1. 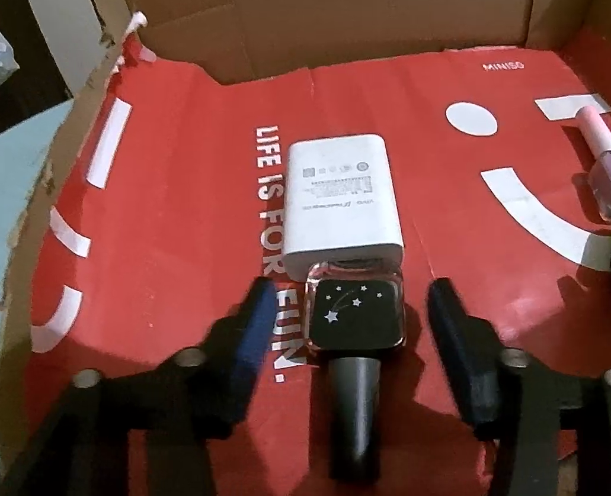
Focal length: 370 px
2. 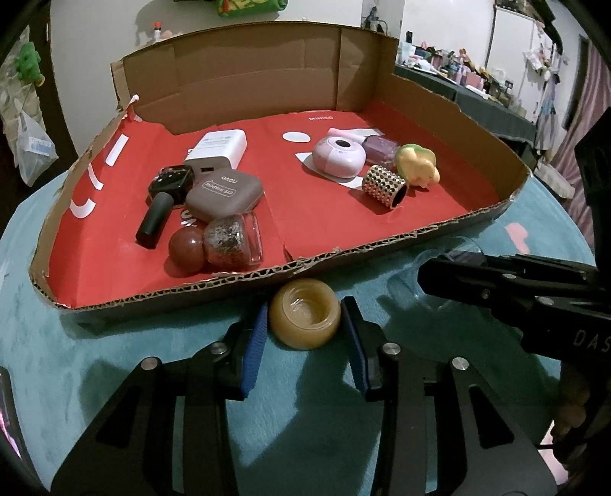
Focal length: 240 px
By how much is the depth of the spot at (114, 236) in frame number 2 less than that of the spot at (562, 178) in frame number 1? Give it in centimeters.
2.7 cm
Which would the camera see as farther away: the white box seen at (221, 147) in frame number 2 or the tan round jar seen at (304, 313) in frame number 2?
The white box
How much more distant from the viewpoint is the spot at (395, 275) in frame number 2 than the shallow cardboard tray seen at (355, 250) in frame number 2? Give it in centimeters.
3.9 cm
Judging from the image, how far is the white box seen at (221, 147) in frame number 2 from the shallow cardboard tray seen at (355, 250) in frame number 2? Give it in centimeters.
14.9 cm
